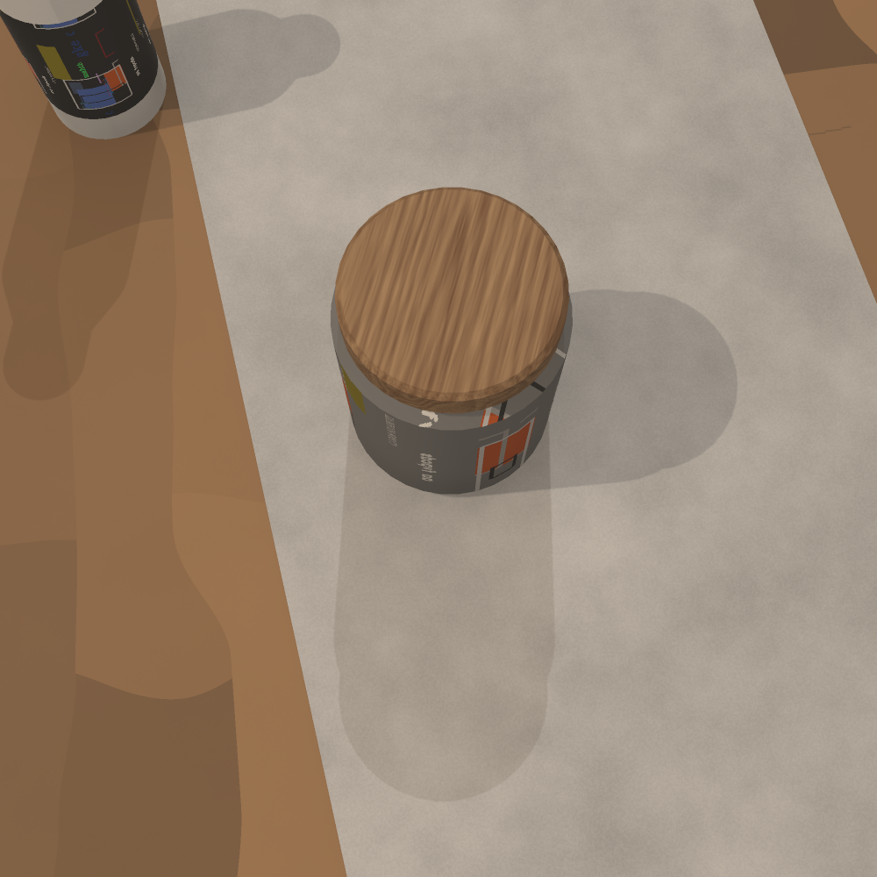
(1) How long would a straight line from the jar at (451, 337) to the surface at (369, 438) be (cm)?
Solution: 7.5
(2) How long would a straight line from the surface at (656, 29) to the surface at (81, 513) be (cm)?
Solution: 31.6
(3) How long would a straight line from the surface at (90, 71) to the surface at (41, 839) be (cm)?
Solution: 28.4
(4) How long would a straight line from the surface at (395, 472) to the surface at (471, 3) be (cm)?
Solution: 22.1
(5) What's the depth of the surface at (471, 3) in this frame (cm)?
Solution: 49.4
